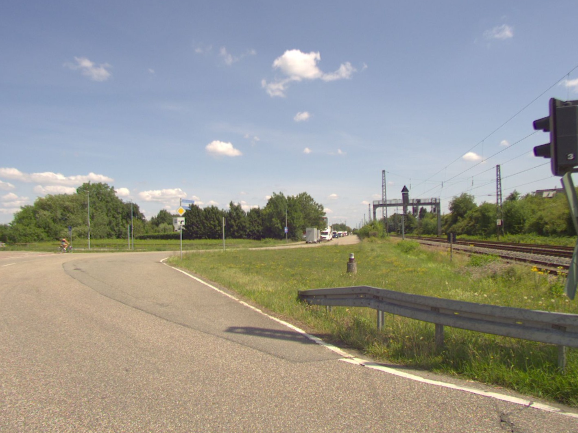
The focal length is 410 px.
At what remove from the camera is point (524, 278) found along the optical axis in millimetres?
12665

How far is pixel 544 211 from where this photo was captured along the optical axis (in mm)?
65596

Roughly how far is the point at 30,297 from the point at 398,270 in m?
16.0

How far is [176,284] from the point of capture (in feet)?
40.8

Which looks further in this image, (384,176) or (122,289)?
(384,176)

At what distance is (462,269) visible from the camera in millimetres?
17533

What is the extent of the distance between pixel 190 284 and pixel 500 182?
2297 inches

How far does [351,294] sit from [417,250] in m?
27.0

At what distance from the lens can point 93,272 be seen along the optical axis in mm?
17173

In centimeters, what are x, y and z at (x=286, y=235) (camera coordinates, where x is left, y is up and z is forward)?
(67, -360, 7778)

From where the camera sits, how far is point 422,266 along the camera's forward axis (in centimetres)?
2198

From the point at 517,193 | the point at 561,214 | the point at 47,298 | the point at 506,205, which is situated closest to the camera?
the point at 47,298

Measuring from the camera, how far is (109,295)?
10229 millimetres

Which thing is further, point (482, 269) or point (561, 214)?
point (561, 214)

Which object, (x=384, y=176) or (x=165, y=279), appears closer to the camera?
(x=165, y=279)

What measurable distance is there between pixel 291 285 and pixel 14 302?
7.30 metres

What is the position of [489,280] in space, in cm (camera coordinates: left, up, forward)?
(-615, -191, 1291)

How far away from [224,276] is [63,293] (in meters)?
5.60

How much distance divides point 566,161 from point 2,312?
9.60 m

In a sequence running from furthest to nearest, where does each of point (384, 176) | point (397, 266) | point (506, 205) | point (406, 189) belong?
point (506, 205), point (384, 176), point (406, 189), point (397, 266)

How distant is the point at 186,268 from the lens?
18.0 metres

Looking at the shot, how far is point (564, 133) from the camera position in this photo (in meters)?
4.30

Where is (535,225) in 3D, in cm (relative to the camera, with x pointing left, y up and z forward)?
(-3280, -122, 5659)
